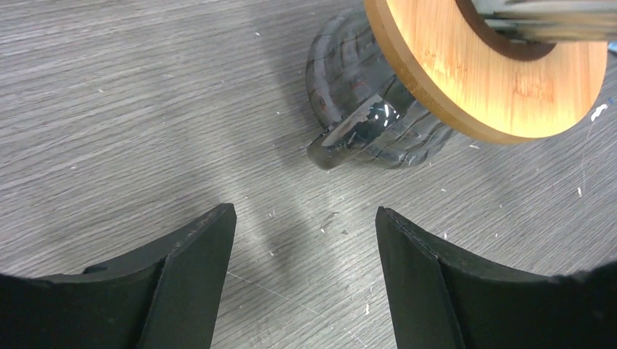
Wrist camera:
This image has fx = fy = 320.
Measure how far the surface at (129, 170) and the surface at (94, 49) are from each other. Round it. Use a full sentence.
=> The straight-line distance between the surface at (129, 170) and the surface at (94, 49) is 7 centimetres.
Which is nearer to the camera, would you say: the surface at (404, 78) or the surface at (128, 161)? Use a full sentence.
=> Of the surface at (404, 78) and the surface at (128, 161), nearest the camera position is the surface at (404, 78).
Could you work out the distance between the surface at (122, 120) and the surface at (404, 78)? Round it. Use a full sentence.
=> The segment joining the surface at (122, 120) and the surface at (404, 78) has a length of 14 centimetres.
Tell me the distance between the surface at (128, 161) and the surface at (522, 47). Round it. Use a full sentence.
=> The estimated distance from the surface at (522, 47) to the surface at (128, 161) is 19 centimetres.
